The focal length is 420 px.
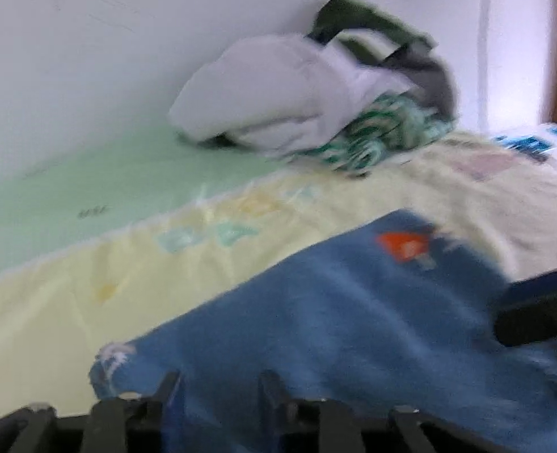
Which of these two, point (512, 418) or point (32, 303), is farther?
point (32, 303)

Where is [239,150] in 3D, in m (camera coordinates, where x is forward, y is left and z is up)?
(0.516, 0.046, 0.094)

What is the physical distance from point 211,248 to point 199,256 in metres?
0.014

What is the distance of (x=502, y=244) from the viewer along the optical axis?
338 mm

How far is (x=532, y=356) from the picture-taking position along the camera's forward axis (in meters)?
0.190

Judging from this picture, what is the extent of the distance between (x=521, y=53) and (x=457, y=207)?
0.916 m

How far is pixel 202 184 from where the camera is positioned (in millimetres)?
441

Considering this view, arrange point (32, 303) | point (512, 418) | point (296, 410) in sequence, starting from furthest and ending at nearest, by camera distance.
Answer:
point (32, 303), point (512, 418), point (296, 410)

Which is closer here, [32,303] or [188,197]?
[32,303]

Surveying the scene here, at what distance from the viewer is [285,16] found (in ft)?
1.969

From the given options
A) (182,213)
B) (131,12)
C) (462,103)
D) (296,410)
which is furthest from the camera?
(462,103)

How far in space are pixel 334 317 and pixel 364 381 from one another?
0.134 ft

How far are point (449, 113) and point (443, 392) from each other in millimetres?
454

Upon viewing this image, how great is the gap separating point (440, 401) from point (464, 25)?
0.910 meters

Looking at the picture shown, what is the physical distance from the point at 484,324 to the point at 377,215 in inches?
7.25

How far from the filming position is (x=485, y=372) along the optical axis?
0.185 m

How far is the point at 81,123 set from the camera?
508 mm

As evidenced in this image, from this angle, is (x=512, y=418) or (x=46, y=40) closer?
(x=512, y=418)

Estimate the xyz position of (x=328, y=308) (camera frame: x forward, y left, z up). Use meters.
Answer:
(0.215, -0.026, -0.041)

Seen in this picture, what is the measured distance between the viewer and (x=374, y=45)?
51.9 centimetres

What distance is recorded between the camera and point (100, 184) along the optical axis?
455 mm

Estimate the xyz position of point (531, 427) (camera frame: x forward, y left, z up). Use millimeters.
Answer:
(156, -122, -87)

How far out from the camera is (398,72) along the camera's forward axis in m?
0.505
